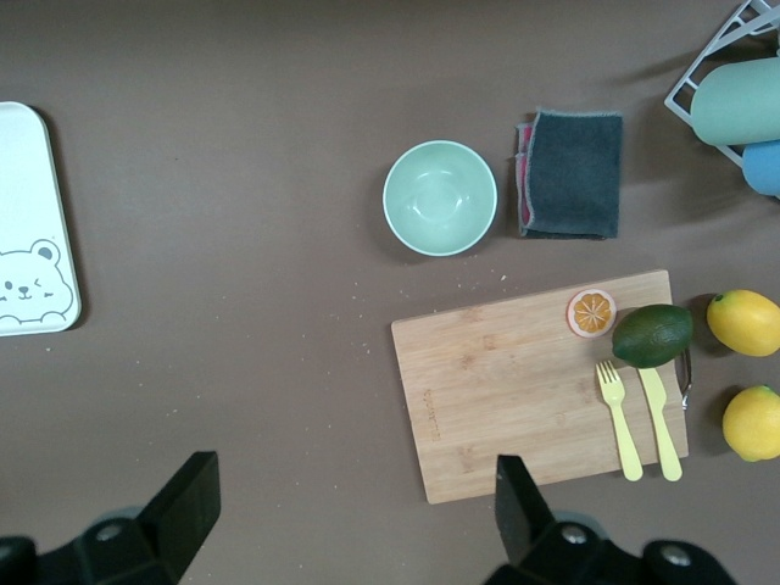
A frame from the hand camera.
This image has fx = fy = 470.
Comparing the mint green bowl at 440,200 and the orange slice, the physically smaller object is the orange slice.
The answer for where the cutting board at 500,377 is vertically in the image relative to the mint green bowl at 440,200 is down.
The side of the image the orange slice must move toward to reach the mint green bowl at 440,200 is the left.
